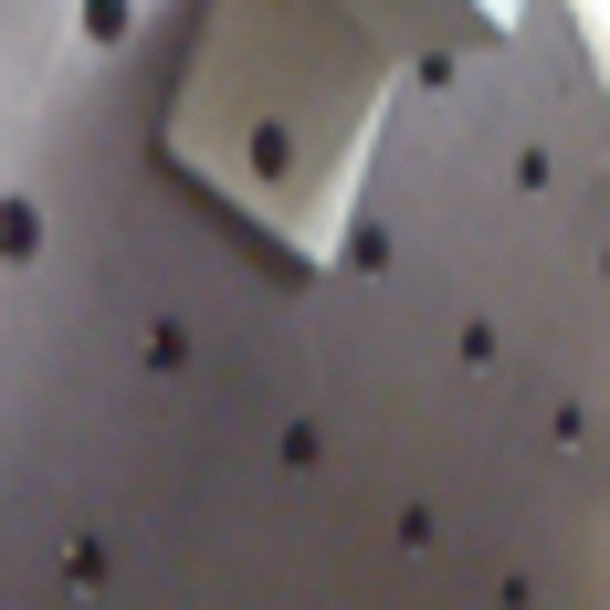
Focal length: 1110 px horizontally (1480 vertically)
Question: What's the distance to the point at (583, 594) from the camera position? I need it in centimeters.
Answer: ~20.0 cm

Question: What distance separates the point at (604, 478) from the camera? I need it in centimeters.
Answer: ~20.1 cm

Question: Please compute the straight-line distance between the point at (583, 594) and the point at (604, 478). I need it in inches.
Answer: ~0.7 in

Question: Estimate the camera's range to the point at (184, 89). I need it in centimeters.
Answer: ~14.7 cm

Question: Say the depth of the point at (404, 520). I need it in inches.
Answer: ~7.3 in

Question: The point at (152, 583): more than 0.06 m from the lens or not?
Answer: Yes

